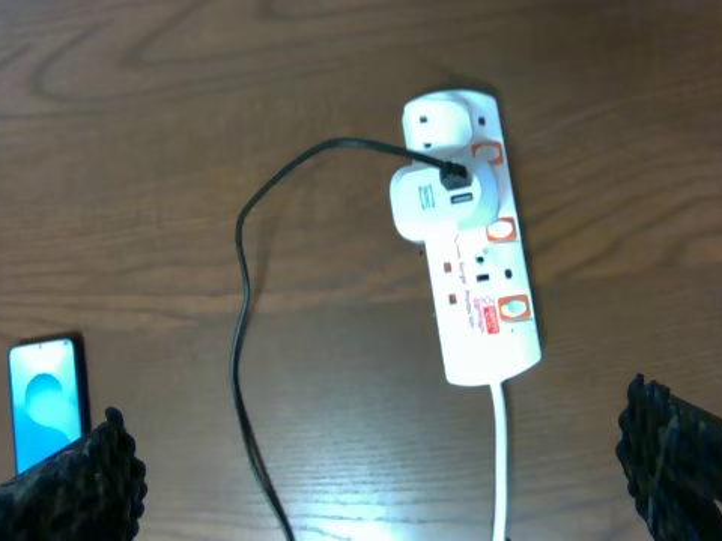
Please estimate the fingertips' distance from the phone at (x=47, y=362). 43.4 centimetres.
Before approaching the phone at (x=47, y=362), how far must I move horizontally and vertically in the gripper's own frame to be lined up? Left by 27.9 centimetres, down by 18.1 centimetres.
